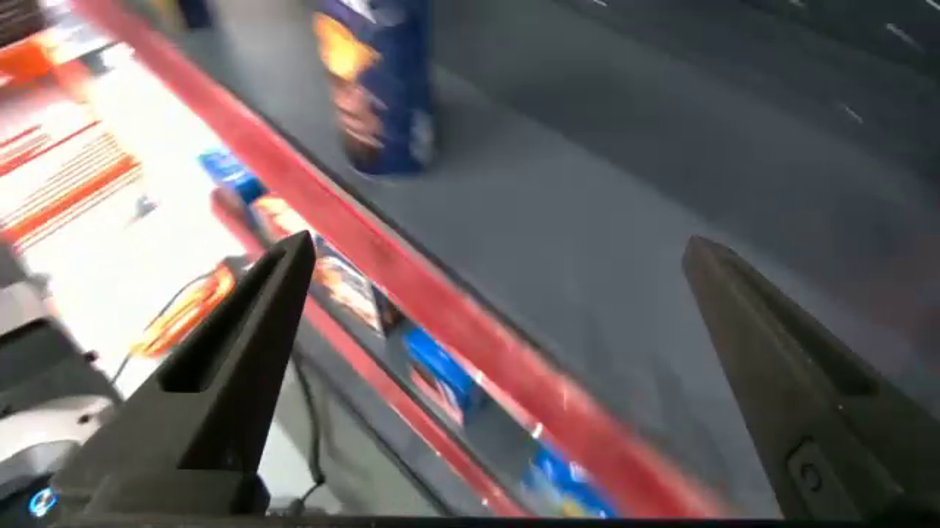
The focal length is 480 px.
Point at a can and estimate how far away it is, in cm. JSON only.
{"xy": [373, 34], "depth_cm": 25.1}
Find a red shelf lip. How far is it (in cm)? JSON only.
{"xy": [638, 477], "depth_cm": 23.9}
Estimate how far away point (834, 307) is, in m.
0.278
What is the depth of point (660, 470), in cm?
23.3
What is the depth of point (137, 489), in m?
0.062
